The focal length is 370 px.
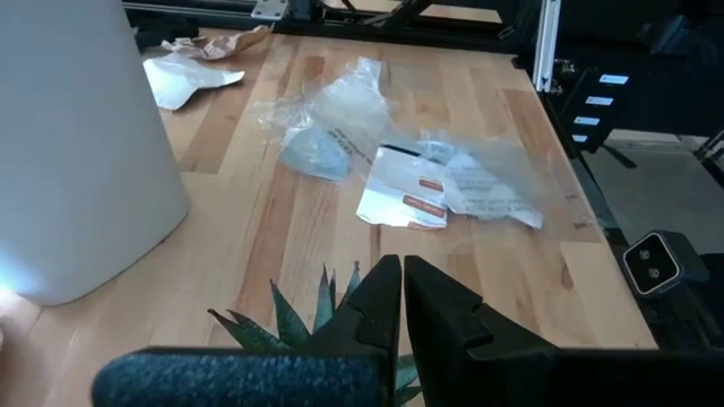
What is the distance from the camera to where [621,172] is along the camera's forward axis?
1.64 m

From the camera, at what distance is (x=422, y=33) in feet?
1.96

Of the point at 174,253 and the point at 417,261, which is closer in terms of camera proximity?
the point at 417,261

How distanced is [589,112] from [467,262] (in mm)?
521

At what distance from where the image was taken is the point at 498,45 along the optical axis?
1.975 ft

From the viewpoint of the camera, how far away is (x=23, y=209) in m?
0.22

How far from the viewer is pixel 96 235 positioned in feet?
0.88

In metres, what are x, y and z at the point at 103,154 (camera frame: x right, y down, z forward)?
(-0.174, -0.035, 0.241)

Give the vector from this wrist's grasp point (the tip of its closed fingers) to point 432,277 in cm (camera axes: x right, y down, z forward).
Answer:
(0.6, -0.2, -2.2)

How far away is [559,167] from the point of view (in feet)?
1.42

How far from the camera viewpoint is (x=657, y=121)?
706 millimetres

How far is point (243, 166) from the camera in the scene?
39.5cm

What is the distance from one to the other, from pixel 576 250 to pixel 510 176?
0.11m

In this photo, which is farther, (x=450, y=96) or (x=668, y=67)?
(x=668, y=67)

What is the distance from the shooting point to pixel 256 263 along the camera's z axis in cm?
32.0

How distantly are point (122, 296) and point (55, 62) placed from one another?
0.18 metres

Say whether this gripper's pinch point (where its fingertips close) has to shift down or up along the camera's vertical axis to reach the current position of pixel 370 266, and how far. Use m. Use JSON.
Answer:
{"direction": "down", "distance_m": 0.034}

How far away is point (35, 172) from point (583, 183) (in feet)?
1.61

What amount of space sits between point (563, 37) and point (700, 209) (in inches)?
56.02

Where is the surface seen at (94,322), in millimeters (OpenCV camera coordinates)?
(-206, 88, 276)

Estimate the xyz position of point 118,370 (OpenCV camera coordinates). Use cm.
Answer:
(-2.4, 1.6, 3.5)

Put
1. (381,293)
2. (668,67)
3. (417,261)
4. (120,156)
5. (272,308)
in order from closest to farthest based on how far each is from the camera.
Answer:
(381,293), (417,261), (120,156), (272,308), (668,67)

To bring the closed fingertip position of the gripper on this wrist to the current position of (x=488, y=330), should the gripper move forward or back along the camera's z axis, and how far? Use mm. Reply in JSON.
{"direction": "back", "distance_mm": 48}

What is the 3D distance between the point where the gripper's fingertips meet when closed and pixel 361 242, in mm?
235

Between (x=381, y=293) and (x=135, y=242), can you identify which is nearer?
(x=381, y=293)

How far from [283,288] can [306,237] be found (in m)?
0.06

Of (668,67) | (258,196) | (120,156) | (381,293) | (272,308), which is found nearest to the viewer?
(381,293)
